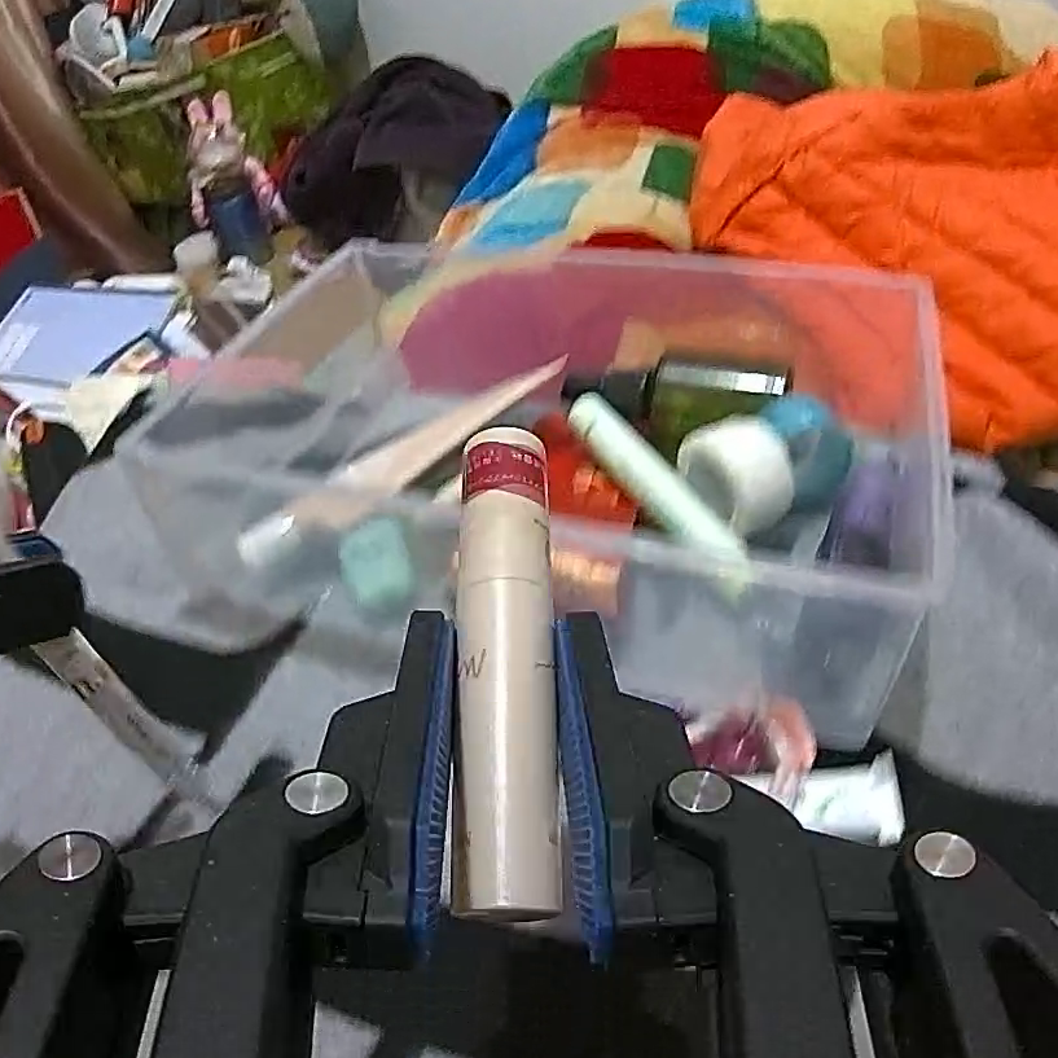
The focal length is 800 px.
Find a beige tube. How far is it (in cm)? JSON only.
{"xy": [503, 530], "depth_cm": 12.7}
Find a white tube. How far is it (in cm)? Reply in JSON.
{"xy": [854, 793], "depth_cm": 18.4}
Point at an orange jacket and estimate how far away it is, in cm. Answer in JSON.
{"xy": [962, 229], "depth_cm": 45.8}
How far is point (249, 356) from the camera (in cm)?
30.8
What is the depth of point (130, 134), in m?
1.726
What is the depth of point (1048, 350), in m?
0.390
